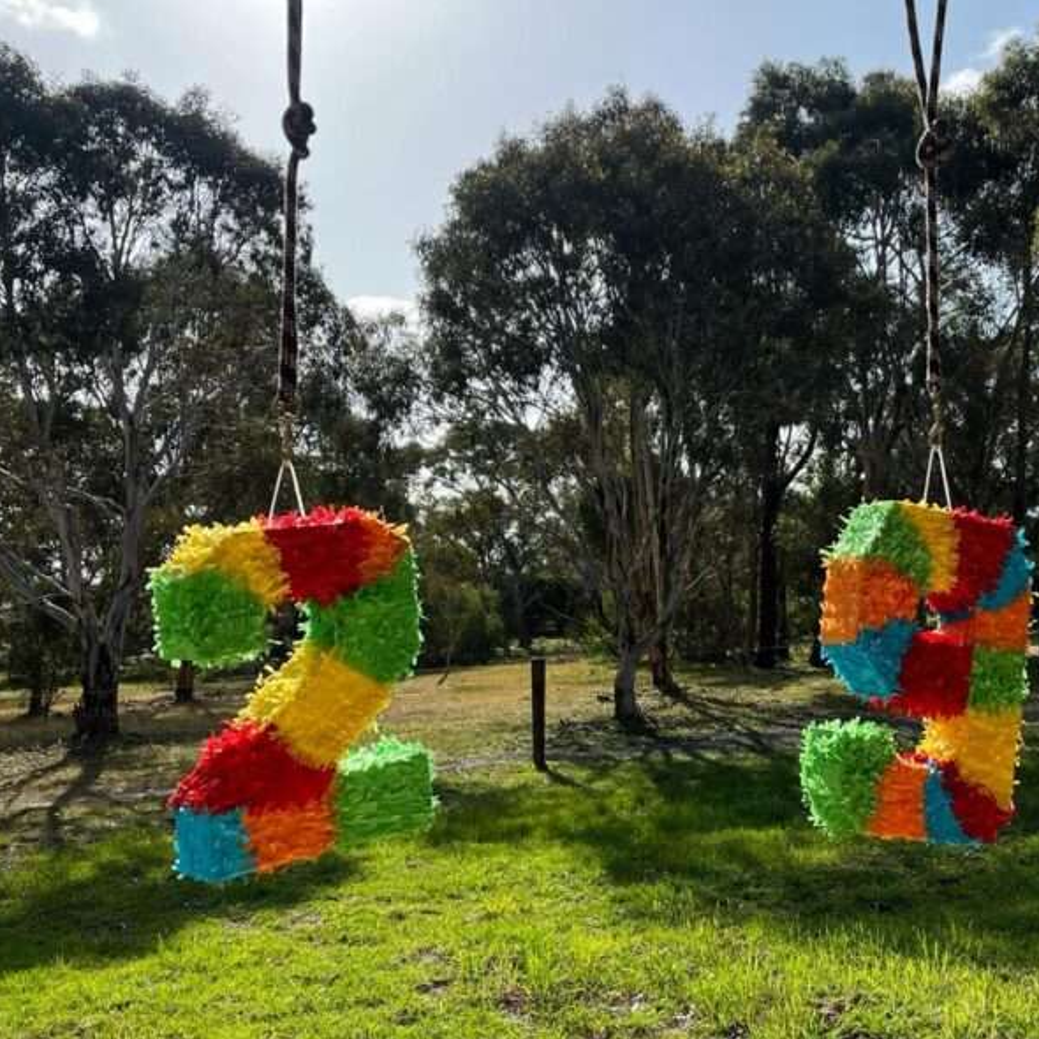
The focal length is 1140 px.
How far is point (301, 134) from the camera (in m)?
1.78
